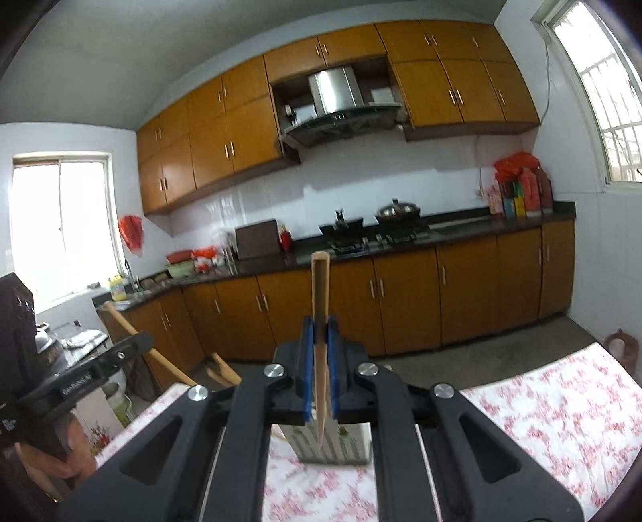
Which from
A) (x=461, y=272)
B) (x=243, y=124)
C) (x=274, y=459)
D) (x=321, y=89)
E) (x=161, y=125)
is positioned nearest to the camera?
(x=274, y=459)

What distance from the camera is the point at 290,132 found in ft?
4.837

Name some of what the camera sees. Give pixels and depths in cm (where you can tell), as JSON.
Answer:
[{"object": "chopstick", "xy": [319, 304]}, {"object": "holder", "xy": [332, 446], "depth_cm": 30.2}]

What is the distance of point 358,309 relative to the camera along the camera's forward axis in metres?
1.501

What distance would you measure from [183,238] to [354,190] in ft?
6.132

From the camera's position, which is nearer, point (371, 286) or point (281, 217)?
point (371, 286)

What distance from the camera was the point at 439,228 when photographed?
1.596 meters

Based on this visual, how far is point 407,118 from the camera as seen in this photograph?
1.441m

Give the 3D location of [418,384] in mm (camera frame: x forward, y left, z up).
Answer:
(1220, -570, -711)

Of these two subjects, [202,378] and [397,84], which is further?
[202,378]

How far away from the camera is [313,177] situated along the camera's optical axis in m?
1.956

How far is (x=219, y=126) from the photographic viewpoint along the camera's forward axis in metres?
1.645

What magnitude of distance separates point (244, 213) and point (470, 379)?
7.182 feet

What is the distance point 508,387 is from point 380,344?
1202 mm

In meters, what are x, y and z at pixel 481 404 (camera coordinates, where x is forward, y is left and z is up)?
(0.349, -0.320, -0.282)

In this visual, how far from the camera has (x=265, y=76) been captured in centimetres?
147.1

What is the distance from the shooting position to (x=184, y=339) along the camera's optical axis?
172.9 centimetres

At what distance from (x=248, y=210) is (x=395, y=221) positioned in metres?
1.315
